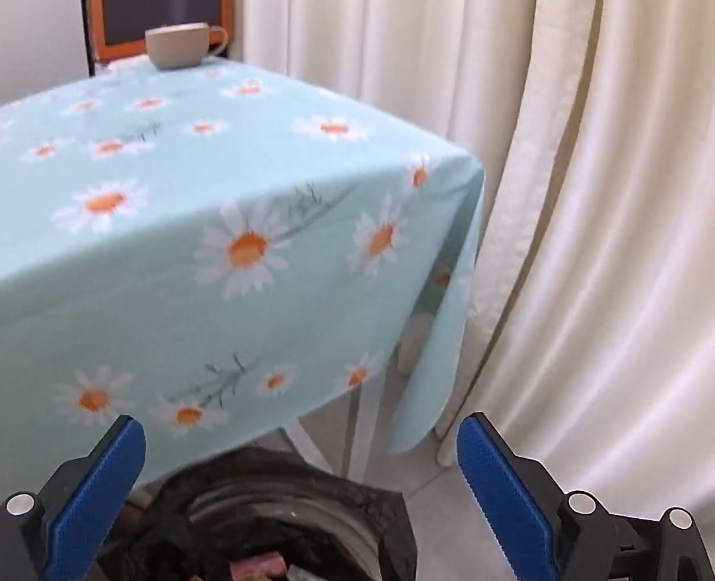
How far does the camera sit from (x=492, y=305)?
0.69 m

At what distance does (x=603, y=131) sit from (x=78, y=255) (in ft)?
1.78

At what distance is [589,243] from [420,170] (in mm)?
377

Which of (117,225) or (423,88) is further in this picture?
(423,88)

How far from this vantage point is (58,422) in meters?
0.19

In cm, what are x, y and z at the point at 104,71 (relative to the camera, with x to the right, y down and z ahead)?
(-70.3, -66.1, 89.0)

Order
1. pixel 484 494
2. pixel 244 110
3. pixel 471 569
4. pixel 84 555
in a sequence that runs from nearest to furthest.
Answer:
pixel 84 555 → pixel 484 494 → pixel 244 110 → pixel 471 569

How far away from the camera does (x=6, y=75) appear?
816 mm

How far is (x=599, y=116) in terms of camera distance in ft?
1.34

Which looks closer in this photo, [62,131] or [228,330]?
[228,330]

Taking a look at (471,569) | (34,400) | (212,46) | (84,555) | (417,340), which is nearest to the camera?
(84,555)

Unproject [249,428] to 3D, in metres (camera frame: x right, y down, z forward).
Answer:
(-0.090, 0.117, 0.323)

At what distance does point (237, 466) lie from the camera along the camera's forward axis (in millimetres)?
347

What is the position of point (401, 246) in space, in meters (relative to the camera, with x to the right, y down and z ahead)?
(0.034, -0.033, 0.310)

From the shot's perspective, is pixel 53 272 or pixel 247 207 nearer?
pixel 53 272

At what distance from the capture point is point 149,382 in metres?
0.23

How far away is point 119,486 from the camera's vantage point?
3.21 inches

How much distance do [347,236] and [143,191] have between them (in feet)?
0.43

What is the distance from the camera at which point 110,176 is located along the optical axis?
0.710 feet

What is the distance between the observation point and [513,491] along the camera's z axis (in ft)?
0.26

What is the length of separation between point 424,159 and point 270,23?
960mm

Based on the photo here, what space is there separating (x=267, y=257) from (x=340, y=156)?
0.283ft

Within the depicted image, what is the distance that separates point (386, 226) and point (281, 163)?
8.6 cm
